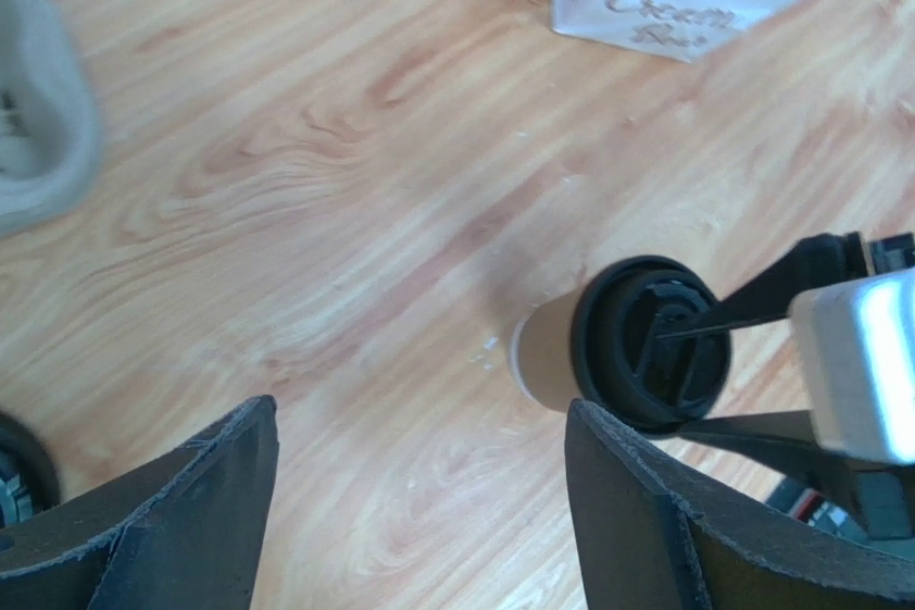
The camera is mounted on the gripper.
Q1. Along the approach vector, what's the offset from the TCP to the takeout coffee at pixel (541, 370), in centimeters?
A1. 14 cm

